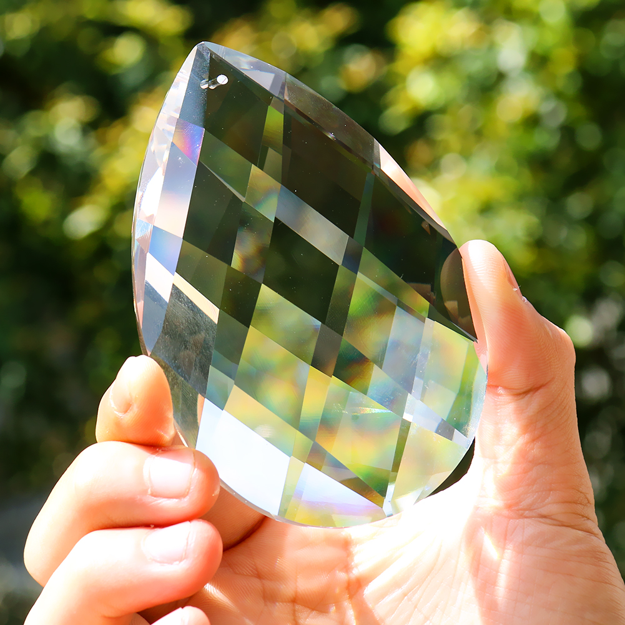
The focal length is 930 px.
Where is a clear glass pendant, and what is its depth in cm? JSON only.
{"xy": [298, 297], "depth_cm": 20.0}
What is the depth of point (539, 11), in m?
0.293
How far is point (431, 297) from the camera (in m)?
0.208
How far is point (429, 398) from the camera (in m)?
0.206
